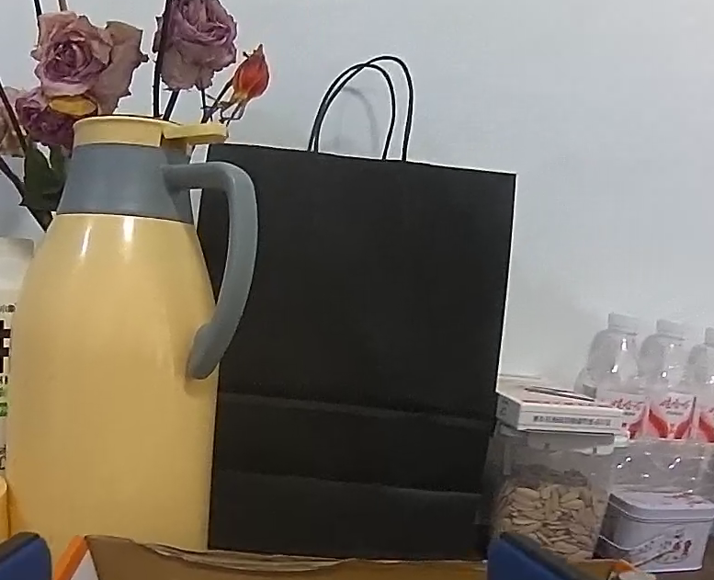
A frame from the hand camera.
the camera and the spot at (75, 105) less than 70 cm apart? Answer yes or no.

Yes

Say the depth of the spot at (626, 242). Report lengths in cm. Tell me briefly.

About 69.2 cm from the camera.

What's the z-distance of the spot at (416, 81) from the camera (cm)? Tell me briefly.

About 66.3 cm from the camera.

Distance of the spot at (75, 105) relative to the spot at (416, 81) (cm)? Tell me briefly.

Looks like 35.3 cm.

